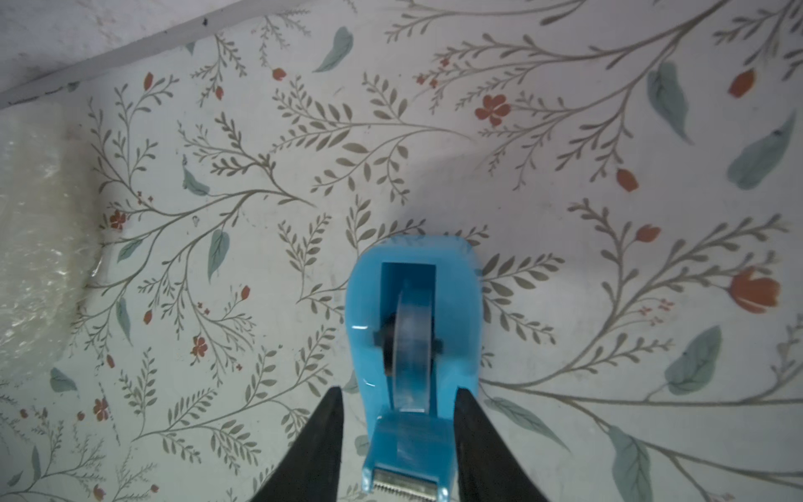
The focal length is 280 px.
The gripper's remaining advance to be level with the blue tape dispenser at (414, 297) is 2.6 centimetres.
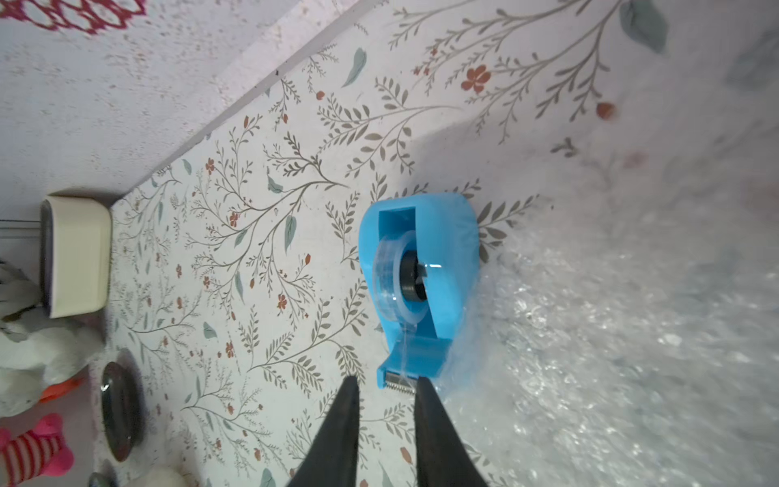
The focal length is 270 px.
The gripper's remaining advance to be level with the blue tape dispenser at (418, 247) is 5.0 centimetres.
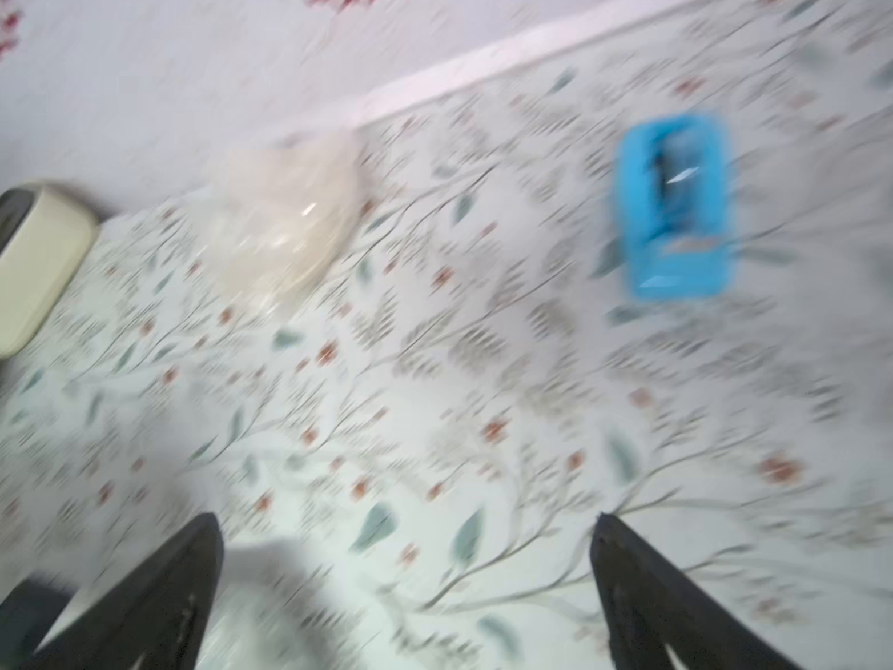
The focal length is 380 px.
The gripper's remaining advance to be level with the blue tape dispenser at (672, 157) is 18.1 centimetres.
